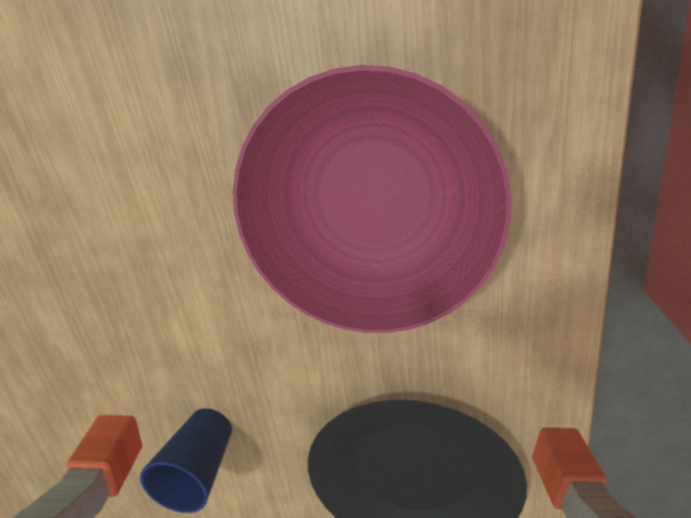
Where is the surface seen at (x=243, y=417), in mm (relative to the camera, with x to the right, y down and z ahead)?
(-109, 168, 466)

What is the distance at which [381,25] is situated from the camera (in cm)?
28.8

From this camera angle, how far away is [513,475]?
0.41 metres

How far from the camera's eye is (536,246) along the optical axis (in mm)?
331

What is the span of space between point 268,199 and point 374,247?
0.09m

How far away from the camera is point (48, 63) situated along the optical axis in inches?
13.41

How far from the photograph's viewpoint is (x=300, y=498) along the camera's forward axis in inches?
19.89

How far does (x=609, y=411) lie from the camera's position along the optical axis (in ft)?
4.02

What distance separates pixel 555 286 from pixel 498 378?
0.327 feet

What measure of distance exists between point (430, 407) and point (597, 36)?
306 millimetres

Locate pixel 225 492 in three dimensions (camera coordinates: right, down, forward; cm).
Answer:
(-14.5, 28.1, 52.7)

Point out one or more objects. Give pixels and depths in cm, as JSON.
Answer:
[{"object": "cup", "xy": [191, 457], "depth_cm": 40.8}, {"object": "plate", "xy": [415, 464], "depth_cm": 44.4}, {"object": "bowl", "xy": [371, 199], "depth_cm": 33.5}]

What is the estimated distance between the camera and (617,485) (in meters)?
1.33

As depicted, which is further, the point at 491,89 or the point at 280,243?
the point at 280,243

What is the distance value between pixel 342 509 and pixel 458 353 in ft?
0.77

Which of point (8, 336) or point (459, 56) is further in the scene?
point (8, 336)

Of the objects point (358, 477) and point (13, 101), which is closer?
point (13, 101)

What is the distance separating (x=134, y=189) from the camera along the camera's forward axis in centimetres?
37.4
